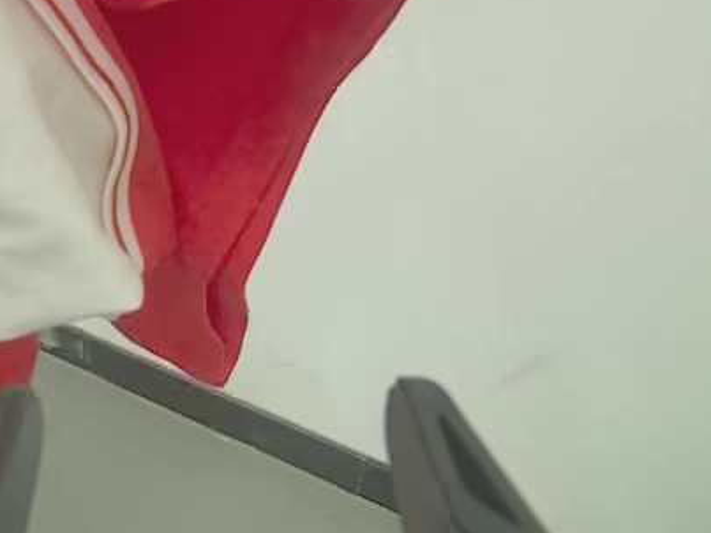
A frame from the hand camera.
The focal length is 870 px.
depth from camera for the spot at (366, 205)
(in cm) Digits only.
62.8
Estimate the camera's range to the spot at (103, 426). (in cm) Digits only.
79.5
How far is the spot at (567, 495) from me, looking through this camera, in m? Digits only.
0.660
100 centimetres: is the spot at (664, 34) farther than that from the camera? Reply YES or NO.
NO.
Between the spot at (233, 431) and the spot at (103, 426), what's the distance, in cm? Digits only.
12.5
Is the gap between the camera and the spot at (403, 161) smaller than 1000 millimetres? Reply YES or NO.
YES.
